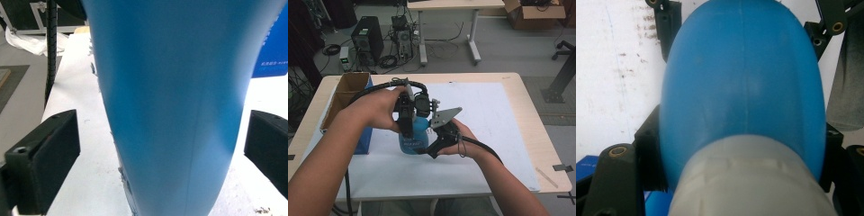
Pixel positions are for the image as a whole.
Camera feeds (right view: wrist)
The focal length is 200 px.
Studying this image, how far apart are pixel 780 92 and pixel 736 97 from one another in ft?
0.05

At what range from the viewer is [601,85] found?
288mm

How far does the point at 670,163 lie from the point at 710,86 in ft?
0.12

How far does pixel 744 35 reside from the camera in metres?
0.08

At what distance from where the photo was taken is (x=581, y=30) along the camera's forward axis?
0.857ft

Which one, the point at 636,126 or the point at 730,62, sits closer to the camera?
the point at 730,62

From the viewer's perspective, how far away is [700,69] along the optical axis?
0.08m

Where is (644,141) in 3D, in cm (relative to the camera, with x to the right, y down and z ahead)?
(-3.2, 1.5, 8.3)

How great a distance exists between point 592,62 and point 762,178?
0.31 meters

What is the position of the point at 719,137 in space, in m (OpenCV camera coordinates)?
(0.000, 0.011, 0.071)

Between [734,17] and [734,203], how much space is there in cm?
6.7

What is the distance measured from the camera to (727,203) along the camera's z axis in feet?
0.16

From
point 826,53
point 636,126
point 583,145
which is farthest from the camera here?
point 583,145

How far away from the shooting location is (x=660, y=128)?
0.08 m

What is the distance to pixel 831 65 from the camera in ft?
0.84

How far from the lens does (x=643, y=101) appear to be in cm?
29.2

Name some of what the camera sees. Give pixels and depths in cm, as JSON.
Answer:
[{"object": "bottle", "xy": [740, 85], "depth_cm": 7.3}]

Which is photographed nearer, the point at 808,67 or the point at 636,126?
the point at 808,67
